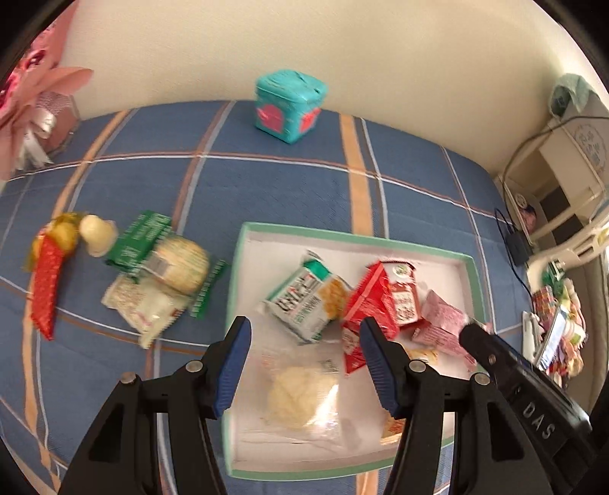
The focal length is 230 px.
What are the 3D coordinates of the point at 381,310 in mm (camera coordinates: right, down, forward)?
(56, 35, 161)

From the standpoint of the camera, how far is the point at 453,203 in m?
0.329

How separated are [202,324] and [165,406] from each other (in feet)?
0.465

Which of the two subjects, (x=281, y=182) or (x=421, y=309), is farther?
(x=281, y=182)

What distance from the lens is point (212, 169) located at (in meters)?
0.258

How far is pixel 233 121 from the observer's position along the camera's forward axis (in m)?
0.300

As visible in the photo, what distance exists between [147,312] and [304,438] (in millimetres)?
182

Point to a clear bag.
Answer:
[297, 396]

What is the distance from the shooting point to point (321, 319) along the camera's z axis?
19.3 cm

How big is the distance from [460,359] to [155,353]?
344mm

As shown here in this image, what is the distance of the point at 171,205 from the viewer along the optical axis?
0.230 metres

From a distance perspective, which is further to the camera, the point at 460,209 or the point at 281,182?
the point at 460,209

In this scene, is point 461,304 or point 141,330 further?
point 461,304

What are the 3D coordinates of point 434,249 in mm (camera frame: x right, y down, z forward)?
(156, -15, 247)

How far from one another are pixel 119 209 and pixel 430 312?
0.380 metres

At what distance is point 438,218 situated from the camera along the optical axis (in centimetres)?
30.5

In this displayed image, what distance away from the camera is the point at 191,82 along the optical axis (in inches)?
11.92

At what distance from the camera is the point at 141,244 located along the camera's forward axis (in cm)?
17.5
